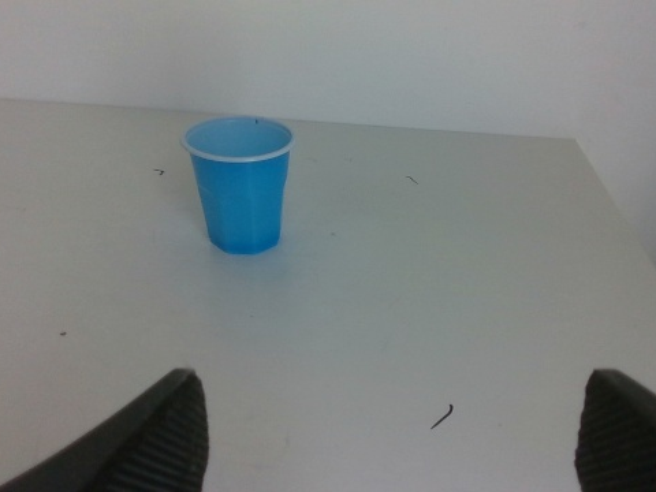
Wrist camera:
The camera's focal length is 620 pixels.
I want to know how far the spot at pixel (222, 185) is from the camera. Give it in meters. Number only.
0.389
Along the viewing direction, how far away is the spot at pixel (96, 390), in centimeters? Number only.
32.3
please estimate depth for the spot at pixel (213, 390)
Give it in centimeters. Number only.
32.4
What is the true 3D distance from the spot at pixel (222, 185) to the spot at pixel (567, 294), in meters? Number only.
0.237
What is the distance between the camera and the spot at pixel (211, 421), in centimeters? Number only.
30.7
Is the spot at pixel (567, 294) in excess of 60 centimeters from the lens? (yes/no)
No.
